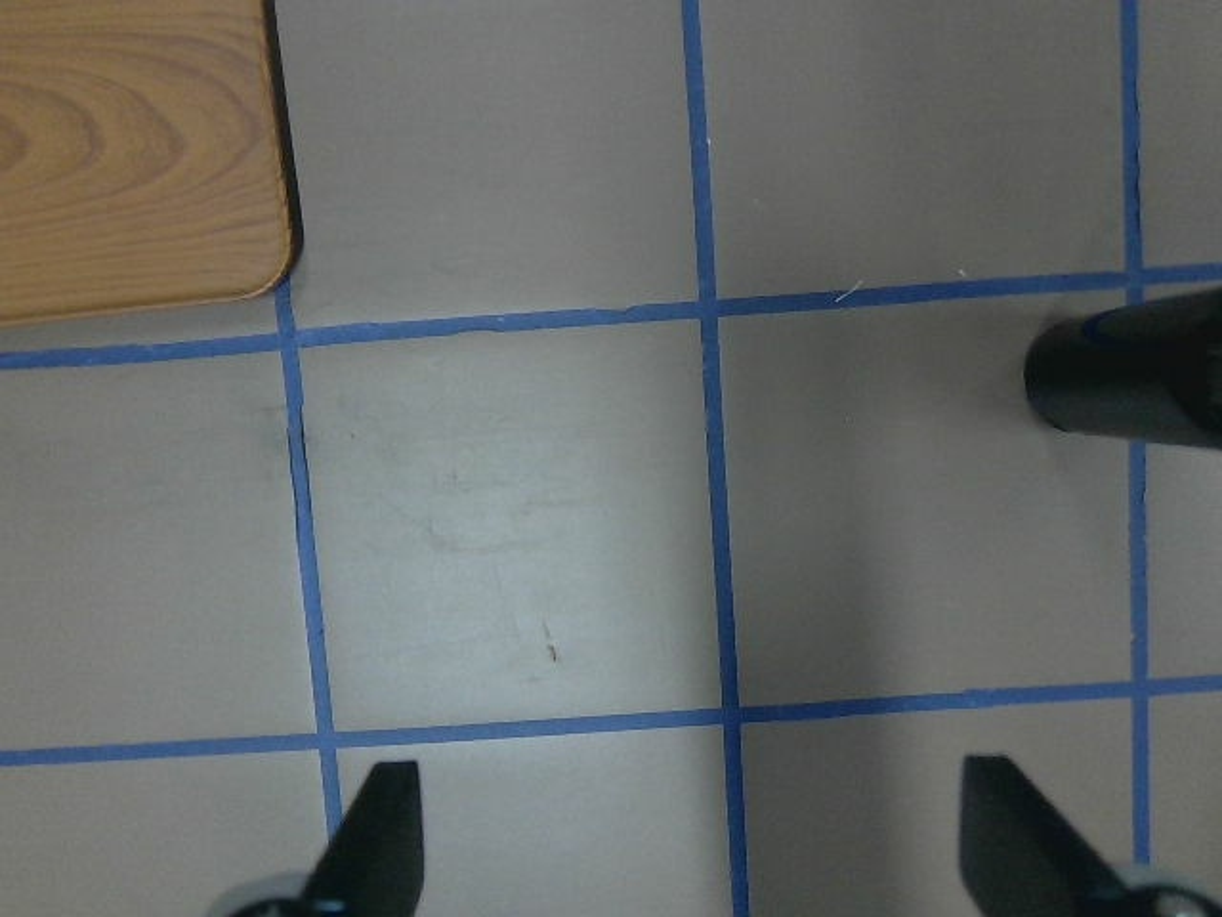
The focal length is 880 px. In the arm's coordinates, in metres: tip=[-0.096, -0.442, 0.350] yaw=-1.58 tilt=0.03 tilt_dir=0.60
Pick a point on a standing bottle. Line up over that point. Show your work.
Standing bottle: pixel (1125, 371)
Where the gripper would land: (650, 512)
Gap right in the picture ≈ 0.217 m
Gap up in the picture ≈ 0.077 m
Picture right, in the arm's axes = (cos(yaw), sin(yaw)) = (cos(-1.58), sin(-1.58)) = (-0.009, -1.000)
Picture up, in the arm's axes = (-sin(yaw), cos(yaw)) = (1.000, -0.009)
Move = gap right · picture right + gap up · picture up = 0.217 · (-0.009, -1.000) + 0.077 · (1.000, -0.009) = (0.075, -0.218) m
New position = tip + move = (-0.096, -0.442) + (0.075, -0.218) = (-0.021, -0.660) m
Length of the move = √(0.075² + (-0.218)²) = 0.231 m
Already lined up (within 0.02 m)? 0.231 ≥ 0.02, so no
